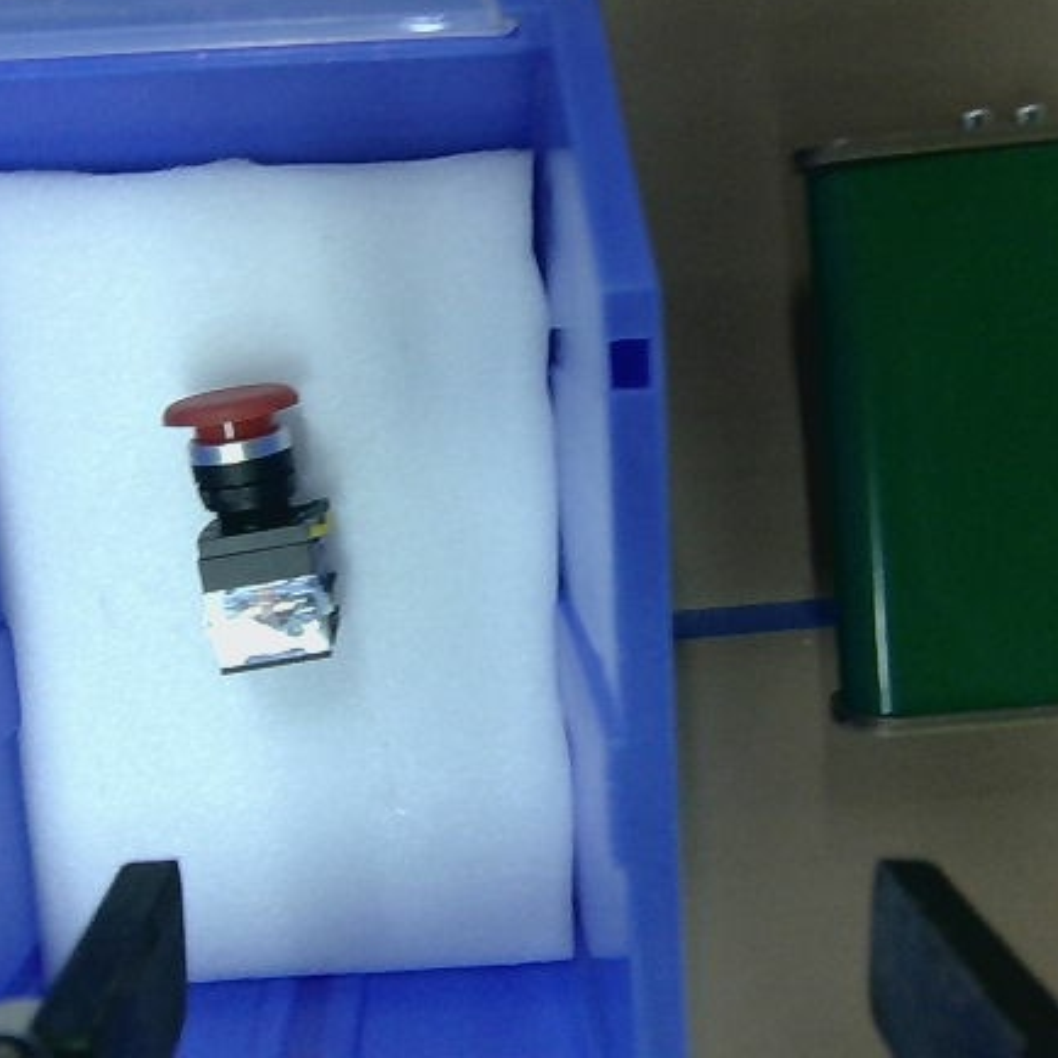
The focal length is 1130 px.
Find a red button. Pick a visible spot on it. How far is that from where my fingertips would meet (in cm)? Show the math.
Where the fingertips would meet: pixel (537, 883), depth ≈ 16.0 cm
Red button: pixel (230, 413), depth ≈ 30.2 cm
Forward = object depth − fingertip depth = 30.2 − 16.0 = 14.2 cm
Right of the fingertips ≈ -7.1 cm
Down from the fingertips ≈ -7.5 cm
Distance = √(forward² + right² + down²) = √(14.2² + (-7.1)² + (-7.5)²) = 17.6 cm
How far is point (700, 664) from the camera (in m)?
0.381
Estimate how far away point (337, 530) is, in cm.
34.2
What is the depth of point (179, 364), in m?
0.335
